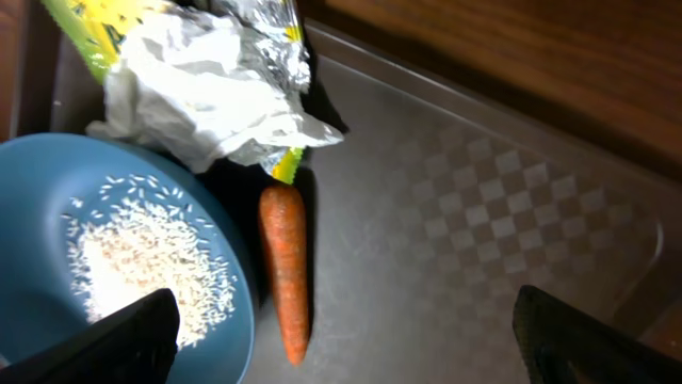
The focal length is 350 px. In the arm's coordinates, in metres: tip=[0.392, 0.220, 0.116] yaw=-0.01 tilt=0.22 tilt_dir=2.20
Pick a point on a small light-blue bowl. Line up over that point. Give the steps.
Small light-blue bowl: pixel (58, 165)
Going straight down, the gripper lands at: (365, 196)
Offset right in the image ≈ -0.187 m
Offset up in the image ≈ 0.018 m
Image right, in the arm's axes = (cos(yaw), sin(yaw)) = (cos(-0.01), sin(-0.01)) = (1.000, -0.010)
Image up, in the arm's axes = (-sin(yaw), cos(yaw)) = (0.010, 1.000)
Move = offset right × image right + offset up × image up = -0.187 × (1.000, -0.010) + 0.018 × (0.010, 1.000) = (-0.187, 0.020) m
Target = tip + move = (0.392, 0.220) + (-0.187, 0.020) = (0.205, 0.240) m
Distance to move = √((-0.187)² + 0.020²) = 0.188 m
Already lined up (within 0.02 m)? 0.188 ≥ 0.02, so no
